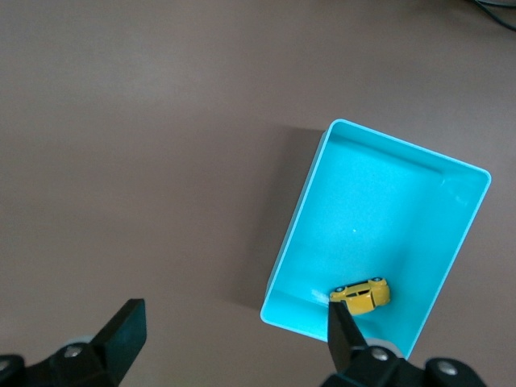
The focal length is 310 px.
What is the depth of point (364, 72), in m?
0.50
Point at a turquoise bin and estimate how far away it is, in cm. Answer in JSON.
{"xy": [388, 207], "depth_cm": 53.5}
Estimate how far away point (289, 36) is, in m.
0.50
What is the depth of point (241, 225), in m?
0.55
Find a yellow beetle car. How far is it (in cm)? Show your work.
Pixel: (363, 296)
Endpoints: (356, 283), (364, 312)
Size in pixels = √((364 − 356)² + (312 − 283)²) = 30 px
True size ≈ 5.0 cm
Depth = focal length × true size ÷ size in pixels = 310 × 5.0 ÷ 30 = 51.7 cm
